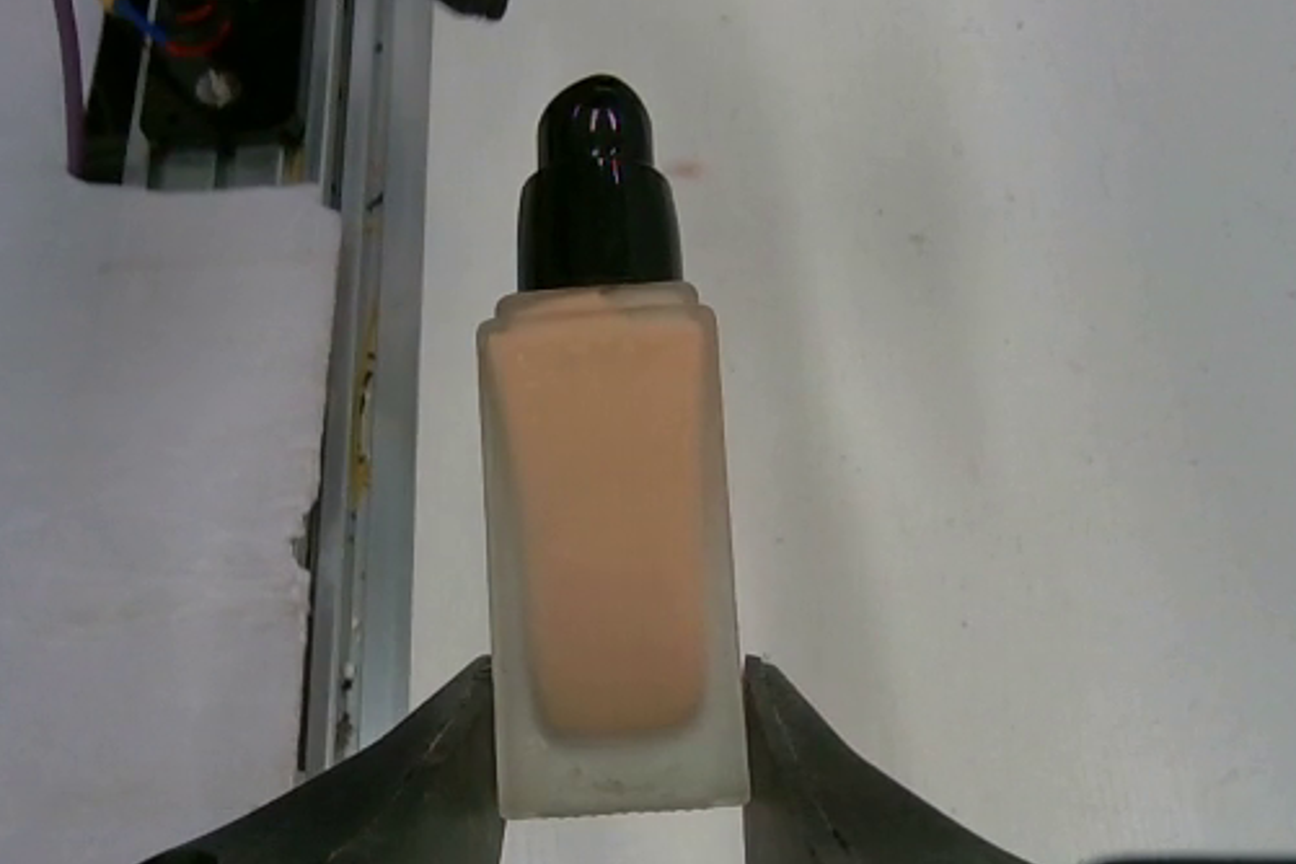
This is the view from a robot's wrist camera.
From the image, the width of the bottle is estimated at three centimetres.
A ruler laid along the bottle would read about ten centimetres.
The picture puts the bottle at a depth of thirteen centimetres.
